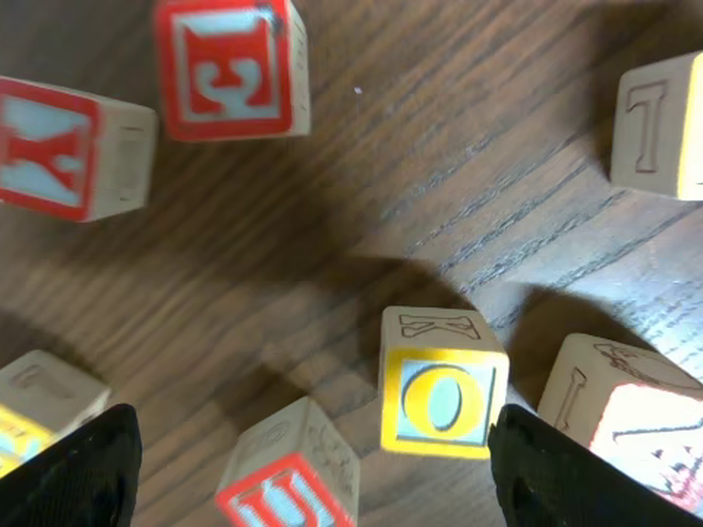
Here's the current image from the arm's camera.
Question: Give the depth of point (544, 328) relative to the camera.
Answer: 0.146 m

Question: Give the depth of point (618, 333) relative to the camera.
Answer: 0.146 m

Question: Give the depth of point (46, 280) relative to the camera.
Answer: 0.148 m

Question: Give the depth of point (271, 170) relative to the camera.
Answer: 0.137 m

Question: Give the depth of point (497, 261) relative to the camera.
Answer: 0.142 m

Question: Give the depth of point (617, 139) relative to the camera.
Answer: 0.130 m

